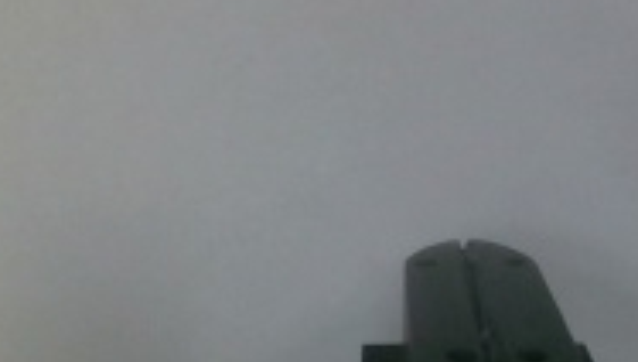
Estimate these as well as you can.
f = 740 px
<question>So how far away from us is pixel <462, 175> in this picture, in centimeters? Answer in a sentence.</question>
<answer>The distance between the lens and pixel <462, 175> is 12.1 centimeters.</answer>
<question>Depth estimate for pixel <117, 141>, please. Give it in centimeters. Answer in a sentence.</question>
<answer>Pixel <117, 141> has a depth from the camera of 13.7 centimeters.</answer>
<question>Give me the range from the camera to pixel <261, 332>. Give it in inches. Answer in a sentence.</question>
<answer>The distance from the camera to pixel <261, 332> is 4.6 inches.</answer>
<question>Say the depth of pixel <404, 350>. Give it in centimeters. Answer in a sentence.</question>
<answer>The distance between the lens and pixel <404, 350> is 8.4 centimeters.</answer>
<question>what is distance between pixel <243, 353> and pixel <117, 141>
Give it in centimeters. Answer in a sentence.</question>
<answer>The real-world distance between pixel <243, 353> and pixel <117, 141> is approximately 4.6 centimeters.</answer>
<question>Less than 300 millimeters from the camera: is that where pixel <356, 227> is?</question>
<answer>yes</answer>
